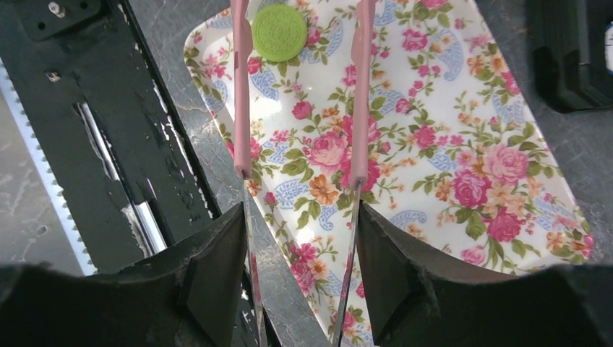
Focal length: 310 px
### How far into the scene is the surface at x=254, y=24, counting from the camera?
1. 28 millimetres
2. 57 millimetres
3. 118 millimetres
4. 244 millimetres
4

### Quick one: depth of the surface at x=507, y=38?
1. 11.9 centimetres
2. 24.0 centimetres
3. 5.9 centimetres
2

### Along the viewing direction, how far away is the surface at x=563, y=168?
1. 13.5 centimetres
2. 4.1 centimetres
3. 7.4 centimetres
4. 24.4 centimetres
4

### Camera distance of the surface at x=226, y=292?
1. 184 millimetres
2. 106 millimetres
2

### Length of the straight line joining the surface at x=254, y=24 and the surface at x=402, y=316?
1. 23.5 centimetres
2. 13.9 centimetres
1

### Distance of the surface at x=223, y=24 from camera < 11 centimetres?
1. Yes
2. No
2

